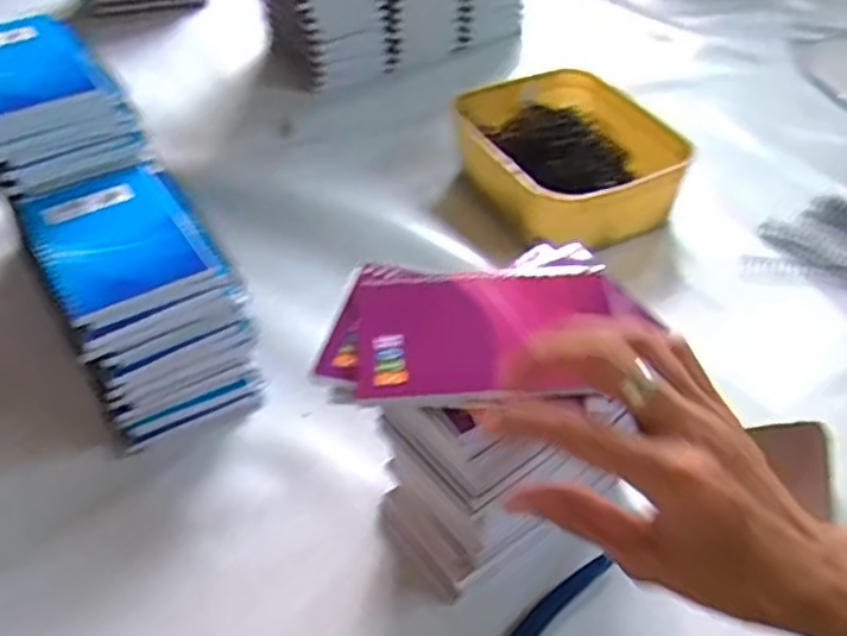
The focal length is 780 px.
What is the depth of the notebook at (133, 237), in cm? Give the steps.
Edge pixels: (46, 280), (189, 207)
Real span: about 10.0 cm
Span in pixels = sqrt((189 - 46)^2 + (280 - 207)^2) = 161 px
Distance = focal length * real span / span in pixels = 780 * 10.0 / 161 = 48.4 cm
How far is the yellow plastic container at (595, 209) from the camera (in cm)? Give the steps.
Edge pixels: (459, 149), (694, 150)
Real span: about 20.8 cm
Span in pixels = sqrt((694 - 459)^2 + (150 - 149)^2) = 235 px
Distance = focal length * real span / span in pixels = 780 * 20.8 / 235 = 69.0 cm
